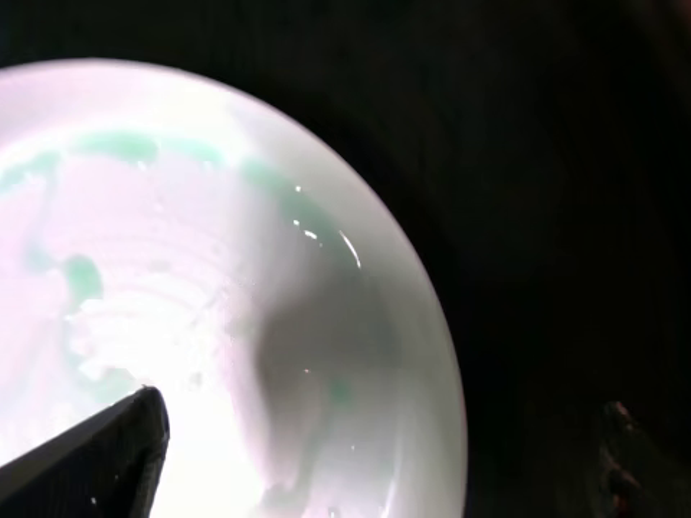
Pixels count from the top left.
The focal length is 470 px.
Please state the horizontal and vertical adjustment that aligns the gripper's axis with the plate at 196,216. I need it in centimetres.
Left: 4.7 centimetres / up: 2.7 centimetres
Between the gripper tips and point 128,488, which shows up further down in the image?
Point 128,488
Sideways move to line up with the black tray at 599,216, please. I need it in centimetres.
Right: 6.8 centimetres
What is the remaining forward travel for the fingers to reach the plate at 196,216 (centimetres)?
Around 5.1 centimetres
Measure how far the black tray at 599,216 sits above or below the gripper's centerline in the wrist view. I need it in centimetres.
Up: 2.6 centimetres
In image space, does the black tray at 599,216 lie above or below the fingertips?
Above
